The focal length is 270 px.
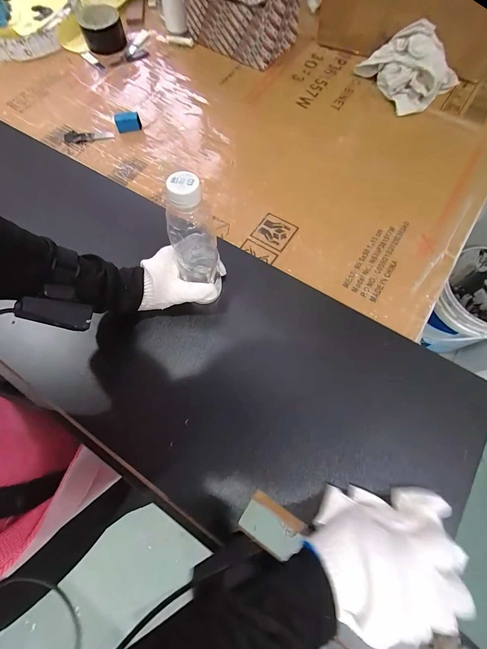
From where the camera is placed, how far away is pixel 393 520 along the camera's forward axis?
0.291 meters

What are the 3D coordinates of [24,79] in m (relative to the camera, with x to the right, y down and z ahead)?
(-0.491, -0.550, 0.616)

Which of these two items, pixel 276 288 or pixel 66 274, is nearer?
pixel 66 274

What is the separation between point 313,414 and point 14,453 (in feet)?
1.270

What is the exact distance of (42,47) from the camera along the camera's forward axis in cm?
60.1

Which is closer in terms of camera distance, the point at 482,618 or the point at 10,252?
the point at 10,252

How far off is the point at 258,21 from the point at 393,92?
0.280 meters

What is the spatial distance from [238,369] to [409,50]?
0.685m

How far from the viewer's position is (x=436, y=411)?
0.354 m

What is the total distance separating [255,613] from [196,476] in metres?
0.150

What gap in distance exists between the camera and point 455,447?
337 millimetres

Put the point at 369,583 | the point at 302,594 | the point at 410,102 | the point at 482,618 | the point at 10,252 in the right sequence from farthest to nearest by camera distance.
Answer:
1. the point at 482,618
2. the point at 410,102
3. the point at 10,252
4. the point at 369,583
5. the point at 302,594

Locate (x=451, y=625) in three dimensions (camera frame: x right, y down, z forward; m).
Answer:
(0.183, 0.265, 0.241)

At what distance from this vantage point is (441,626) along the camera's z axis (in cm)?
24.3

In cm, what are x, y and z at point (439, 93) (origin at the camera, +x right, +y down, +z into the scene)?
(37.8, -44.6, 52.9)

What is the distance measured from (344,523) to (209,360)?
251 millimetres

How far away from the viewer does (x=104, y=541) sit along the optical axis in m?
0.923

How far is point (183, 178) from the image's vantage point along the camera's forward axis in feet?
0.841

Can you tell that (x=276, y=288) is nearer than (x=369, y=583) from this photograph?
No

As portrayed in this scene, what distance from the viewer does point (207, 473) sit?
34.0 centimetres

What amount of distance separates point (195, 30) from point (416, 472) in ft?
2.965

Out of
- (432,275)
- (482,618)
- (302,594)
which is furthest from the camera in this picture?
(482,618)

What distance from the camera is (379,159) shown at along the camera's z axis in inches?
21.20
